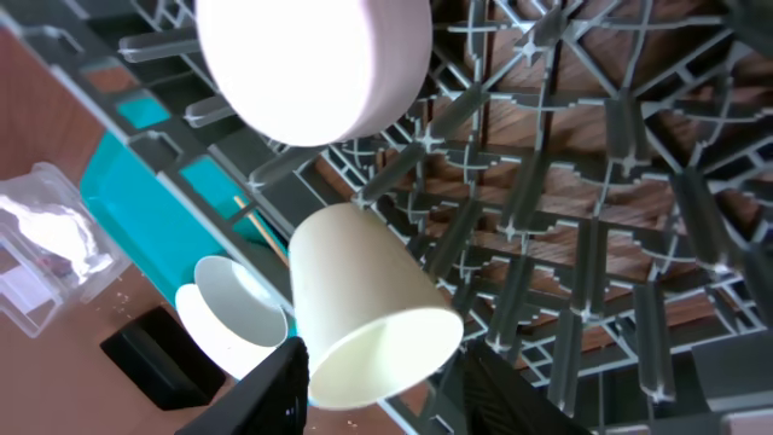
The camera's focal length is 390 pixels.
The small white cup located at (x=361, y=301) sideways from the fingers: how far in inches?
=> 0.4 inches to the left
Estimate depth: the small white cup located at (x=361, y=301). Answer in inches.
=> Roughly 6.4 inches
